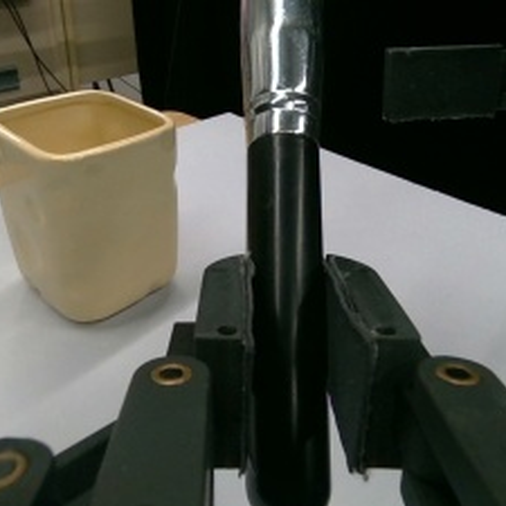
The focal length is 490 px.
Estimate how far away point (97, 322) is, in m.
0.296
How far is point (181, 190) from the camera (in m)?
0.437
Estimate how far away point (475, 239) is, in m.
0.395
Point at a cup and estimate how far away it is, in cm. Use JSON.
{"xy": [115, 230], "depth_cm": 26.0}
